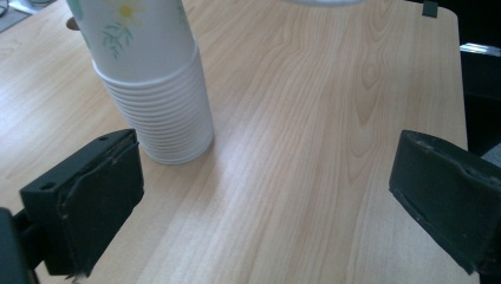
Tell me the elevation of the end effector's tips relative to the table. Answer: 112mm
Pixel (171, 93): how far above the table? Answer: 85mm
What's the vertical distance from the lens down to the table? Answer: 209mm
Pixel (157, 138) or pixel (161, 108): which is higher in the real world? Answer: pixel (161, 108)
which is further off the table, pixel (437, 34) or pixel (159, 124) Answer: pixel (159, 124)
